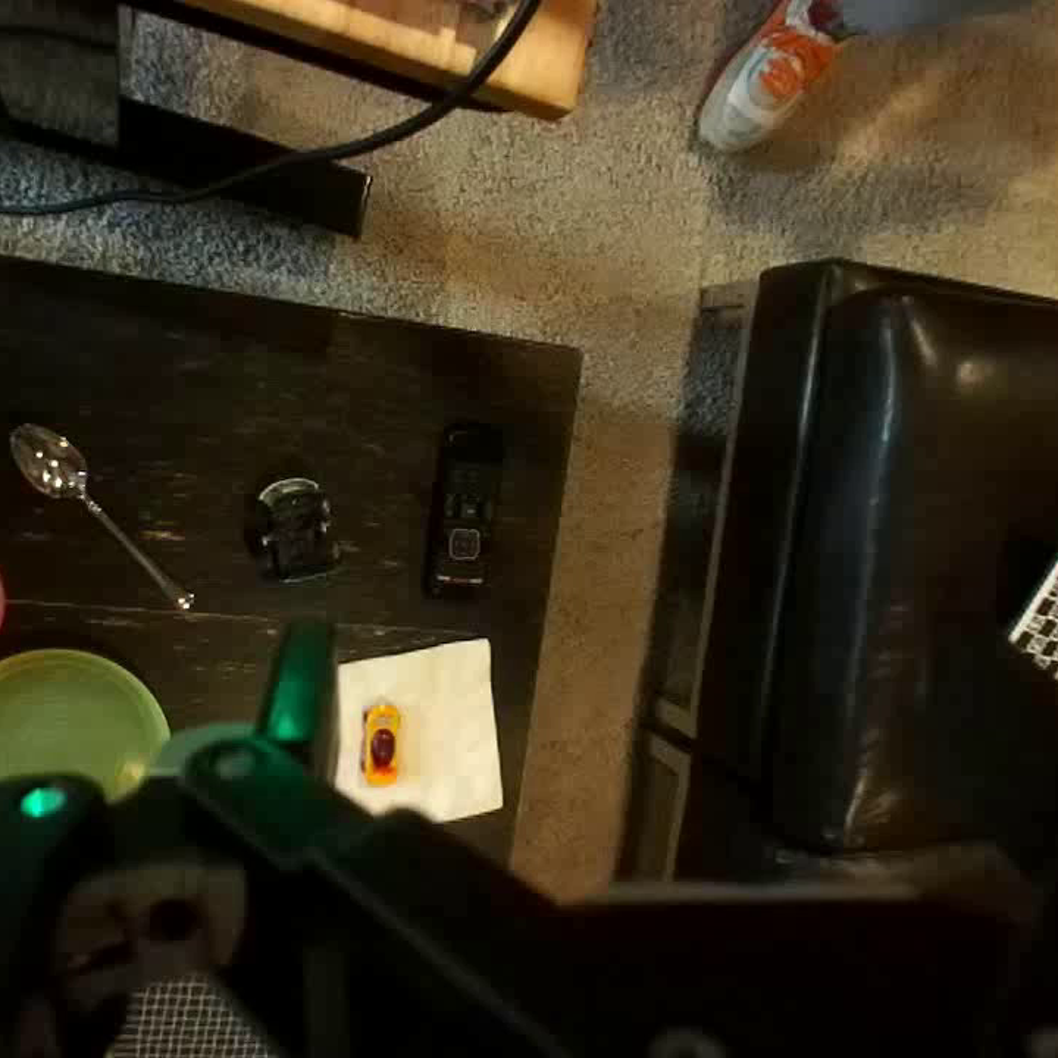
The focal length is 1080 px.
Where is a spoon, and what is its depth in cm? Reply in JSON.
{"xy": [50, 460], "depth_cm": 84.4}
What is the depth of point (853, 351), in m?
1.11
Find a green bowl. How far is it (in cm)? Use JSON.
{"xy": [50, 714], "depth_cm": 87.7}
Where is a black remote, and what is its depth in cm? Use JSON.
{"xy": [469, 445], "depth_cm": 92.5}
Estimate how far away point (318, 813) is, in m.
0.11
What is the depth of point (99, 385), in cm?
85.2
